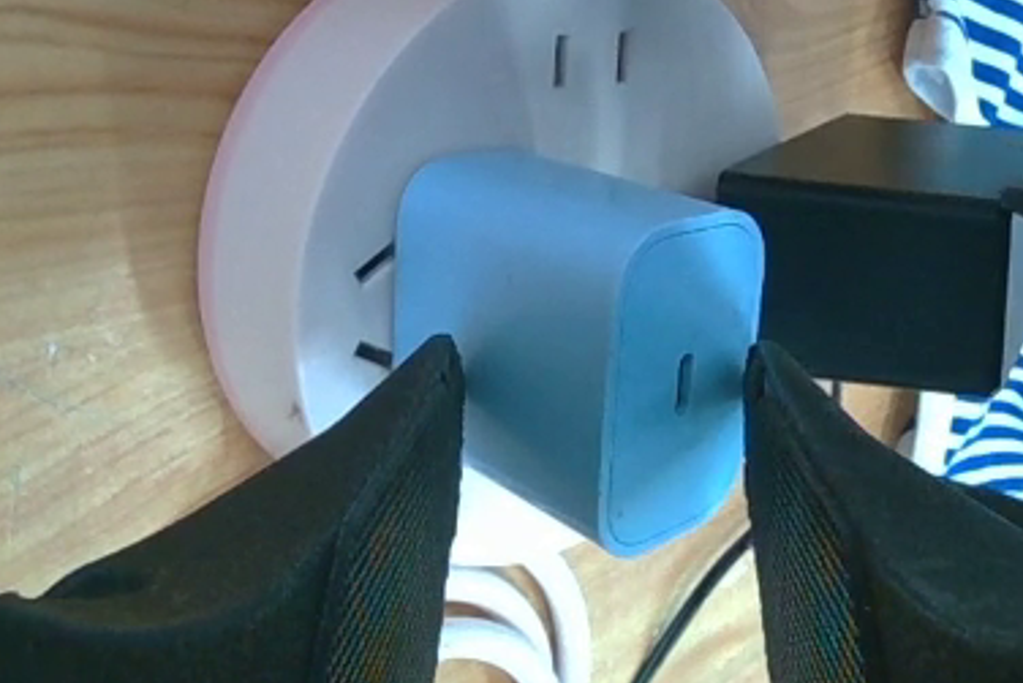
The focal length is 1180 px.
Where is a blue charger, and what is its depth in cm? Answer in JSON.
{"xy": [583, 273], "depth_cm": 13.5}
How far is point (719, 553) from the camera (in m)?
0.283
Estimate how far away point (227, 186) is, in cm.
16.5
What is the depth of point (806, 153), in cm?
19.4
